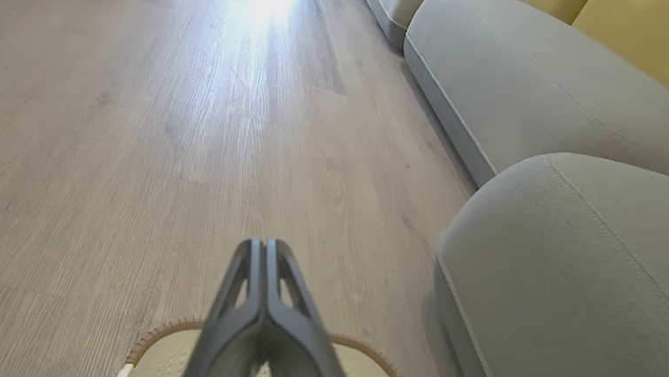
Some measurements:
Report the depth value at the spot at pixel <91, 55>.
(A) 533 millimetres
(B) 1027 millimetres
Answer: B
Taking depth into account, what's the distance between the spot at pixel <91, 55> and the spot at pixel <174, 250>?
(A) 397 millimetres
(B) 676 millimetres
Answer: B
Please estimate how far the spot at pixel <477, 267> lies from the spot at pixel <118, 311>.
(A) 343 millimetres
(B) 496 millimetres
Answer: B
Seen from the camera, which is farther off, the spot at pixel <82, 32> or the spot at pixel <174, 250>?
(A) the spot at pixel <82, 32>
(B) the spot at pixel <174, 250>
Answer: A
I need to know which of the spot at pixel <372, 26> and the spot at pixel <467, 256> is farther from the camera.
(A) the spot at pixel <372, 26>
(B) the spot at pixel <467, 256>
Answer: A
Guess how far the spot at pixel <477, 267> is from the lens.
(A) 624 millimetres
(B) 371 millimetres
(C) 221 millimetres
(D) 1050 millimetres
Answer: A
